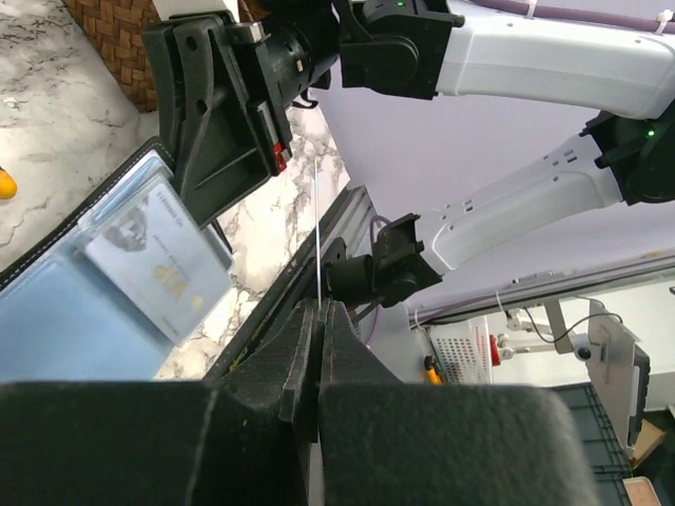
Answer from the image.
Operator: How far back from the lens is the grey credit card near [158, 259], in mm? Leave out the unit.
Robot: 223
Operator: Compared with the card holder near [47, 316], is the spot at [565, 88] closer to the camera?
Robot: no
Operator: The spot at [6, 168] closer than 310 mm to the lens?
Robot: yes
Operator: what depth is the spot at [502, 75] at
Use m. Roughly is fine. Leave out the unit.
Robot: 0.31
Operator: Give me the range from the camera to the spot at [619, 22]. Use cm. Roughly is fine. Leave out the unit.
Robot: 33
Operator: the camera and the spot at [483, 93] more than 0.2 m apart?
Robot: yes
